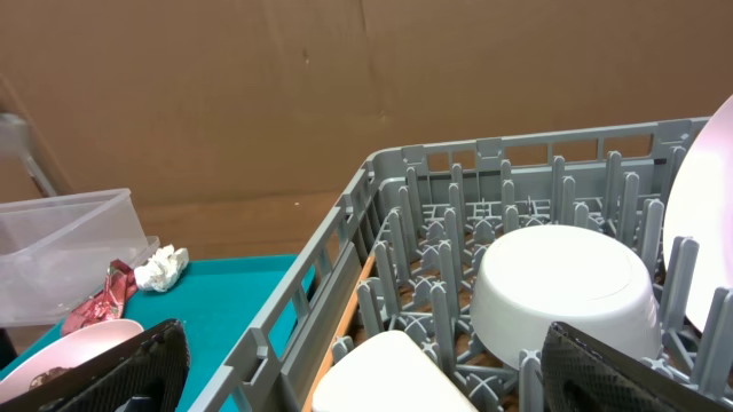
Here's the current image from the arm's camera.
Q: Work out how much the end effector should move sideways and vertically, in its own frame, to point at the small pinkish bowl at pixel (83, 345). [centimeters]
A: left: 26.9 centimeters, then down: 19.7 centimeters
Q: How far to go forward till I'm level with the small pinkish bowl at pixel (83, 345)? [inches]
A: 7.5 inches
